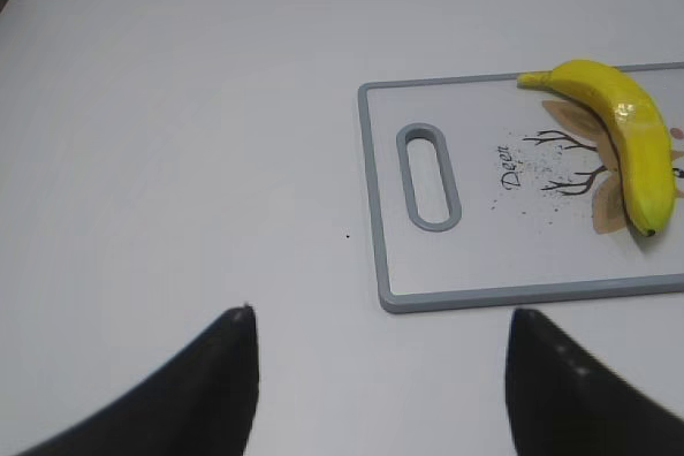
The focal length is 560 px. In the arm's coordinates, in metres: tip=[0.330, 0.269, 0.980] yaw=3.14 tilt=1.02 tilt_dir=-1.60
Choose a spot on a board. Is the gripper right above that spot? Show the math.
Board: pixel (485, 274)
Where the gripper would land: below the image
Error right in the image ≈ 0.083 m
Error up in the image ≈ 0.148 m
Image right, in the arm's axes = (cos(yaw), sin(yaw)) = (cos(3.14), sin(3.14)) = (-1.000, 0.002)
Image up, in the arm's axes = (-sin(yaw), cos(yaw)) = (-0.002, -1.000)
Move = error right * image right + error up * image up = 0.083 * (-1.000, 0.002) + 0.148 * (-0.002, -1.000) = (-0.083, -0.148) m
Target = tip + move = (0.330, 0.269) + (-0.083, -0.148) = (0.247, 0.121) m
Distance to move = sqrt((-0.083)^2 + (-0.148)^2) = 0.170 m
Lined up (within 0.02 m)? 0.170 >= 0.02, so no
